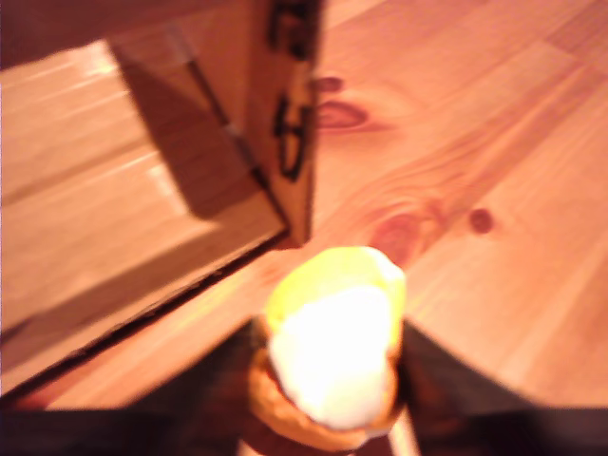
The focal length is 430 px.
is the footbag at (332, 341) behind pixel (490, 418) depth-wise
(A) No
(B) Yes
(B)
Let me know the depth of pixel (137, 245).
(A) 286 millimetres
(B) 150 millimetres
(B)
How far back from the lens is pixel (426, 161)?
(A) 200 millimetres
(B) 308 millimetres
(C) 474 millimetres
(A)
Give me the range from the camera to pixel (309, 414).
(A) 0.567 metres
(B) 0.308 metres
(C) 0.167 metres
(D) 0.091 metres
(D)
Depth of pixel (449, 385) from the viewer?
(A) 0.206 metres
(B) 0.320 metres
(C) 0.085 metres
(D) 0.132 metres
(C)
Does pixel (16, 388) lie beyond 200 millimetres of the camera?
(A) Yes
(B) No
(B)
